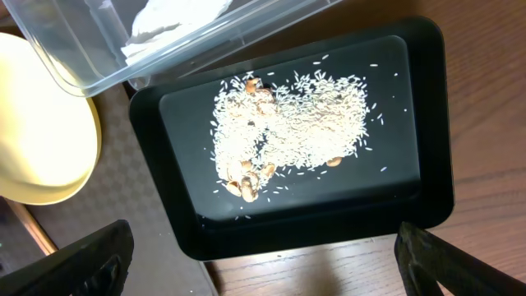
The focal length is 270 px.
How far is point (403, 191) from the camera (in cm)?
28.0
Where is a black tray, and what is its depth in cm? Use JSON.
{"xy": [351, 205], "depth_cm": 29.1}
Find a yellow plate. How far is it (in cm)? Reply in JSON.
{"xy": [50, 124], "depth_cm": 29.9}
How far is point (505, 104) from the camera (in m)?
0.247
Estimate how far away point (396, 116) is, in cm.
25.7
